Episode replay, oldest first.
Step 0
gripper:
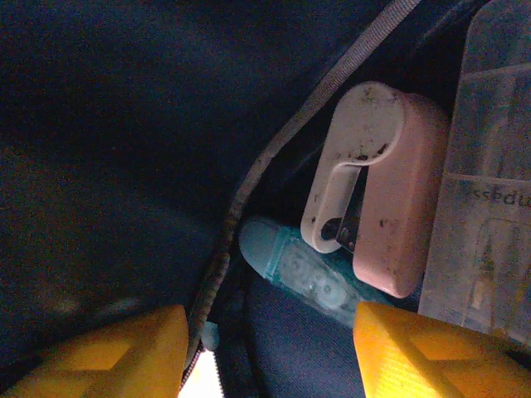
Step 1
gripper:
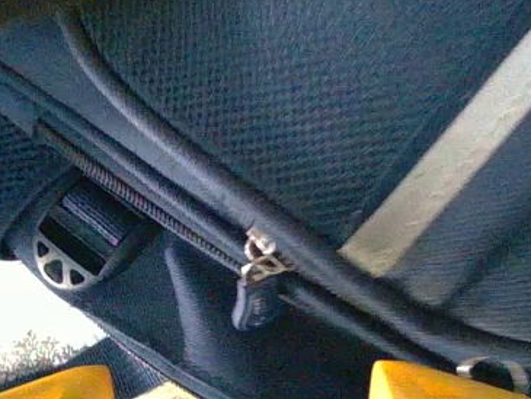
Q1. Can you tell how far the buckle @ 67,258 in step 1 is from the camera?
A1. 0.178 metres

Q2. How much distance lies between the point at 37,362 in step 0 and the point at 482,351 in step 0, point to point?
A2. 0.088 metres

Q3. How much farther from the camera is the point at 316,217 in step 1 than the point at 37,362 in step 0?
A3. 0.053 metres

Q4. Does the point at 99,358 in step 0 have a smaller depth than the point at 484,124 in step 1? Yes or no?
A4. Yes

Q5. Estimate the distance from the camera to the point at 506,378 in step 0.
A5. 0.057 metres

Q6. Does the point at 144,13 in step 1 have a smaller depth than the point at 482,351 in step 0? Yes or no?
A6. No

